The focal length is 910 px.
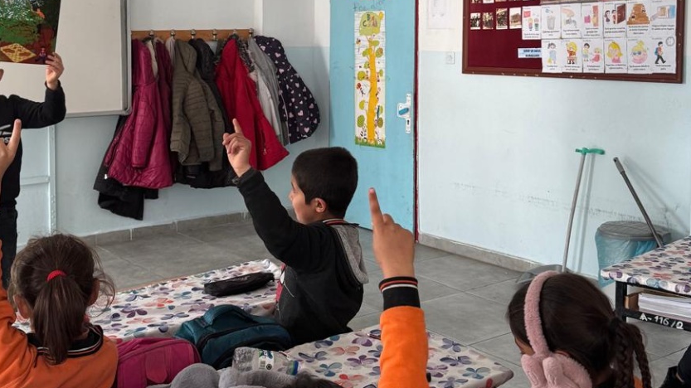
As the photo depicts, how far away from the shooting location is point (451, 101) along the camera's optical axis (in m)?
5.76

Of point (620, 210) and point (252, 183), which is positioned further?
point (620, 210)

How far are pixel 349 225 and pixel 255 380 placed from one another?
67cm

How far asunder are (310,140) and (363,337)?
4.63 metres

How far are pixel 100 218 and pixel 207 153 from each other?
2.78ft

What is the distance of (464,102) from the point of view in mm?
5674

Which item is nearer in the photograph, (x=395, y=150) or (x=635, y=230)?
(x=635, y=230)

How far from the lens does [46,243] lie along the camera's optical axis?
1.91 metres

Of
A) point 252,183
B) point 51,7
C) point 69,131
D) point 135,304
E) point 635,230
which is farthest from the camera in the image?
point 69,131

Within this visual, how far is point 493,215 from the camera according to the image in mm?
5607

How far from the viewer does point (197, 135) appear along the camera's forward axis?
6.11 metres

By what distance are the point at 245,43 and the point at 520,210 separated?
7.80ft

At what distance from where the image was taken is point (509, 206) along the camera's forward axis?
550 centimetres

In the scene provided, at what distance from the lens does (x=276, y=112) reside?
6527 millimetres

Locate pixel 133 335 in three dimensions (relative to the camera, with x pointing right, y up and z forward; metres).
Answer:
(-0.57, -0.38, 2.46)

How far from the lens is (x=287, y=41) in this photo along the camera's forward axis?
675 cm

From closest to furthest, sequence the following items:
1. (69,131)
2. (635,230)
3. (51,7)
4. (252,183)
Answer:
(252,183), (51,7), (635,230), (69,131)

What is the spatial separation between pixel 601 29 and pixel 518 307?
11.1 ft

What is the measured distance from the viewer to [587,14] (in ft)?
15.9

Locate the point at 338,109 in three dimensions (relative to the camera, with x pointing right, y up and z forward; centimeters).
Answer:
(-6, 62, 672)

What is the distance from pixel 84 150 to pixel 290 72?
158 centimetres

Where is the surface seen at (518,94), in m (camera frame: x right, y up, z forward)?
(1.01, 0.58, 5.33)
